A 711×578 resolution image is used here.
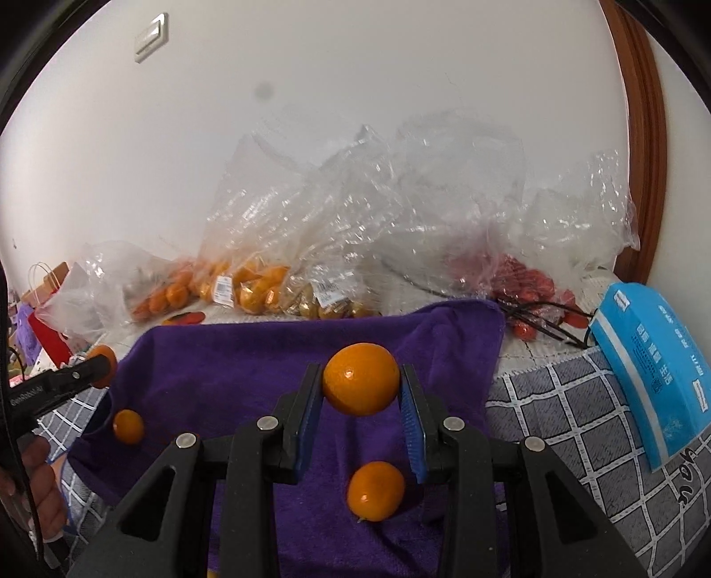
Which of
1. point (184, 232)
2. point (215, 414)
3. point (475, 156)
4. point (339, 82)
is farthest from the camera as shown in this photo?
point (184, 232)

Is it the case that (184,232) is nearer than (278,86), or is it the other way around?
(278,86)

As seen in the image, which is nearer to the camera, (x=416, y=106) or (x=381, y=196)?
(x=381, y=196)

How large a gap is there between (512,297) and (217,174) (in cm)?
43.0

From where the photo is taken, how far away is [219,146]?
1.056ft

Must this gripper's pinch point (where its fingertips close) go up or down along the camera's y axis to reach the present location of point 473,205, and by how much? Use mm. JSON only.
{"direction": "up", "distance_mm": 109}

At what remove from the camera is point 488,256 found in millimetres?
229

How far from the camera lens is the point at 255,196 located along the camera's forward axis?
305 millimetres

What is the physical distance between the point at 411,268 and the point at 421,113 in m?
0.208

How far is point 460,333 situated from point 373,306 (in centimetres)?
9.6

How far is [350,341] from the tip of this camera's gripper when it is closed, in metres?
0.105

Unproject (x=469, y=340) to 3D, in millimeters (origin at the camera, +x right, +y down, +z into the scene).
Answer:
(92, 32, 216)

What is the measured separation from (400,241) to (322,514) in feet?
0.713

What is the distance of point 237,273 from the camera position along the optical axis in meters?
0.330

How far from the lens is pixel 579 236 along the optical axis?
241 mm

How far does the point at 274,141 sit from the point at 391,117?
16.0cm

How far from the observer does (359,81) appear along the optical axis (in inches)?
10.33

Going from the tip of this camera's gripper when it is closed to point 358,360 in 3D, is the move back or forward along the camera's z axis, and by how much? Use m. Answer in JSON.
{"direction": "back", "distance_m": 0.022}

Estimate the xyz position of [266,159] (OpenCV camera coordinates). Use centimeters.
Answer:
(-10.2, -15.5, 25.6)

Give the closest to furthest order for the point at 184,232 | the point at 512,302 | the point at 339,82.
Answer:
the point at 512,302 → the point at 339,82 → the point at 184,232

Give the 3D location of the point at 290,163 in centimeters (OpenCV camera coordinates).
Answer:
(-7.8, -15.5, 27.1)

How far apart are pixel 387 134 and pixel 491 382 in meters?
0.305

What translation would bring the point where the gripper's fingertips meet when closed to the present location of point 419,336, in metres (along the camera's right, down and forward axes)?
(0.045, -0.010, 0.079)

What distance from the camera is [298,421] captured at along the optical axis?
0.079 m

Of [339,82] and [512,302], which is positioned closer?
[512,302]

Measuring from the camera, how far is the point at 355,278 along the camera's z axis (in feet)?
0.893

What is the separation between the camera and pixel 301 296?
29.7cm
